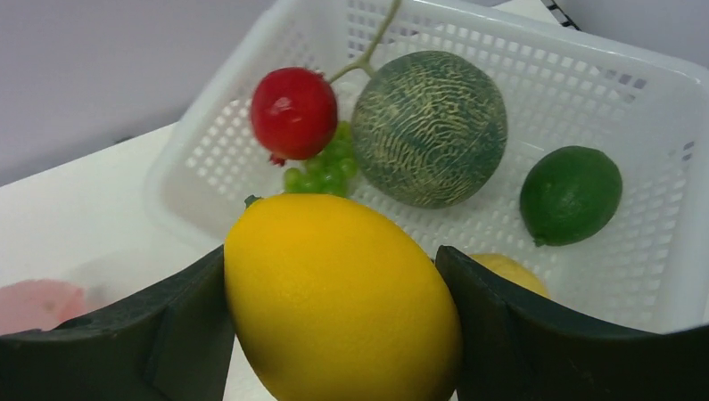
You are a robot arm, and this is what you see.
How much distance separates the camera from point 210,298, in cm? Its depth is about 10.6 cm.
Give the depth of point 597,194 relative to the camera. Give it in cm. 27.7 cm from the camera.
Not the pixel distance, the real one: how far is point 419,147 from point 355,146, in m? Approximately 0.054 m.
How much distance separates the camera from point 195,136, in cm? Maybe 29.7 cm.
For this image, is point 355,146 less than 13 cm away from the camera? No
